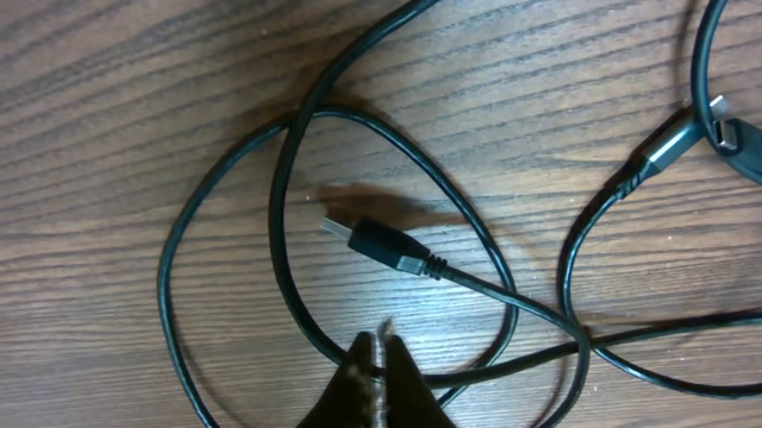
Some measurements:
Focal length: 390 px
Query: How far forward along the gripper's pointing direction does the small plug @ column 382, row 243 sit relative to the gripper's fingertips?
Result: 0.048 metres
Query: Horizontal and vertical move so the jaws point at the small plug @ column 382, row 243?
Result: Right 0.001 metres, up 0.003 metres
